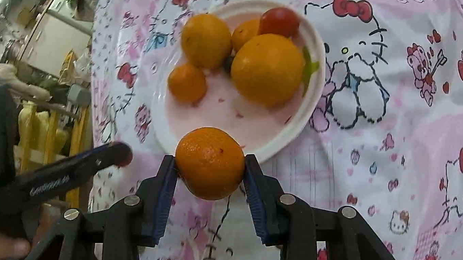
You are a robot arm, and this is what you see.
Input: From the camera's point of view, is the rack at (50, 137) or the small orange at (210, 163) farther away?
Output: the rack
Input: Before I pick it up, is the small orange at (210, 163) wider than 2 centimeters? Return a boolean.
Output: true
